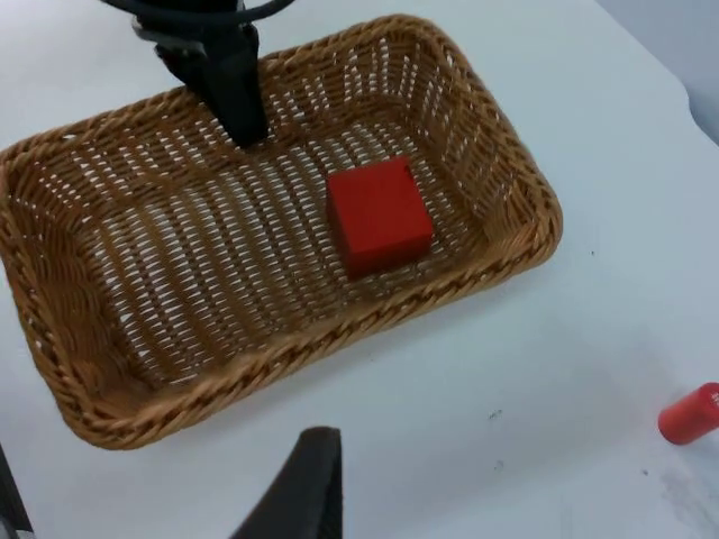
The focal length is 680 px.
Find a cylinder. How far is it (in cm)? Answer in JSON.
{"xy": [691, 413], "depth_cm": 47.7}
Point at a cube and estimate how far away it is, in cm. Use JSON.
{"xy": [379, 216], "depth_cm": 50.7}
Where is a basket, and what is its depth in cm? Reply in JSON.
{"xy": [528, 236], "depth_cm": 46.5}
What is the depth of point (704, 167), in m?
0.65
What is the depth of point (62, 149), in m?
0.48
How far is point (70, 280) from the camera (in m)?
0.48
